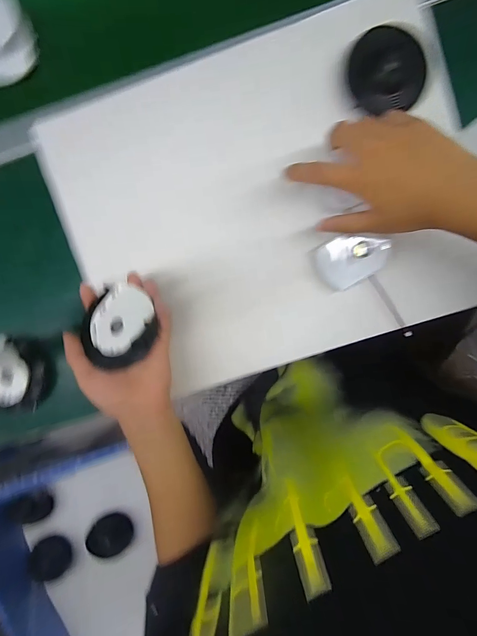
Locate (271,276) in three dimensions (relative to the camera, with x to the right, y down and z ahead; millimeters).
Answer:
(44, -55, 434)

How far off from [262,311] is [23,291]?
586 millimetres

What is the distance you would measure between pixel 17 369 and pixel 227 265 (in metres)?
0.30

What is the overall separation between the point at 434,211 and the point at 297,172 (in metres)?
0.14

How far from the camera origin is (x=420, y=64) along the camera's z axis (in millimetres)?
359

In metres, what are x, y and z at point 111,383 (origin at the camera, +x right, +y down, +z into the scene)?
(-0.135, 0.070, 0.348)

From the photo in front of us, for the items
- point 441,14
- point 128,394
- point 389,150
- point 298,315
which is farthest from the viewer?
point 441,14

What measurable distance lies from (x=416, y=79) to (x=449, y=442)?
1.237 ft

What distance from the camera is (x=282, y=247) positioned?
0.42 meters

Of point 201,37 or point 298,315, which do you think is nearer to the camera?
point 298,315

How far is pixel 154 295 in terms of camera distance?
0.36 metres

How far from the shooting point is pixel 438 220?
304 mm

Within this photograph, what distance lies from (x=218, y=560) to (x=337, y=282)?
1.022 ft

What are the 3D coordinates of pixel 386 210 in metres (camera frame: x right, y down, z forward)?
(0.143, -0.104, 0.316)

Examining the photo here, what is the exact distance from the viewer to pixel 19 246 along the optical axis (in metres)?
0.72

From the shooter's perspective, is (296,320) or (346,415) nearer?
(346,415)

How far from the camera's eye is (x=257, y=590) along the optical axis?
24.1 centimetres

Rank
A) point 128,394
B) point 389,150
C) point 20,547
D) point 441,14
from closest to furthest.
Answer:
1. point 389,150
2. point 128,394
3. point 441,14
4. point 20,547

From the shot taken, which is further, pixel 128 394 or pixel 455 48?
pixel 455 48

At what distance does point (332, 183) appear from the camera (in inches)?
13.12

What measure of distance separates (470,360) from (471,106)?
604 millimetres

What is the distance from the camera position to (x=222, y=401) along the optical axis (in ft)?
1.95

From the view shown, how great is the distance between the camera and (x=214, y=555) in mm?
310
